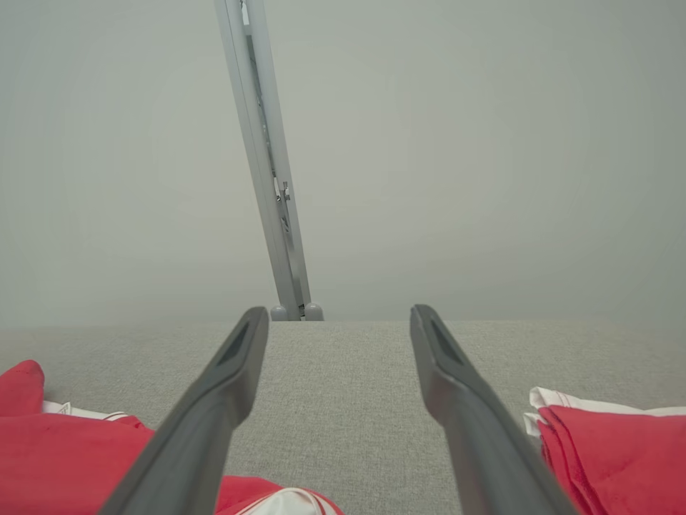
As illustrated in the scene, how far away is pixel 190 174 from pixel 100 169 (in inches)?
7.96

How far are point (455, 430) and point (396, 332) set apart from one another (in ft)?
1.142

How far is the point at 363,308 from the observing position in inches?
29.62

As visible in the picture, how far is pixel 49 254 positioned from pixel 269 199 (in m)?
0.594

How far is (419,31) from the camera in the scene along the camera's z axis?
0.553m

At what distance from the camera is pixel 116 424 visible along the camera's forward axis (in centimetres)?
26.1

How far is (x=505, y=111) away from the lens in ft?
1.875

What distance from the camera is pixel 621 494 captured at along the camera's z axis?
167 millimetres

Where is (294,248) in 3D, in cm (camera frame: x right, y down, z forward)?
(-10.1, -1.8, 72.6)

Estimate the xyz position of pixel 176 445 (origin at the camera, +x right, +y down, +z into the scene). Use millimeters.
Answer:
(-30, 34, 60)

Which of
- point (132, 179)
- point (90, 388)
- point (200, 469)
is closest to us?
point (200, 469)

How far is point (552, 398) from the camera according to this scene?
8.78 inches

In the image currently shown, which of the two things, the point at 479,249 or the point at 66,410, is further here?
the point at 479,249

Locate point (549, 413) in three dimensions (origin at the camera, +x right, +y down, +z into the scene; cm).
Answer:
(12.9, 9.7, 21.4)

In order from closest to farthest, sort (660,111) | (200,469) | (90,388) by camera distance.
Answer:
(200,469) → (90,388) → (660,111)

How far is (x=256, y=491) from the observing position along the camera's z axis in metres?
0.205

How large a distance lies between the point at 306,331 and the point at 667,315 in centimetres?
67.8

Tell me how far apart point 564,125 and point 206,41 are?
0.591 m

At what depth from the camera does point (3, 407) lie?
0.284 metres

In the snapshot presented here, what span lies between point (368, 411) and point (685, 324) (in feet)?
2.323

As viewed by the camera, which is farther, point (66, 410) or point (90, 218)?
point (90, 218)

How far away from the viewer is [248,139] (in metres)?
0.653

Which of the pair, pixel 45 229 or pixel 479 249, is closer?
pixel 479 249
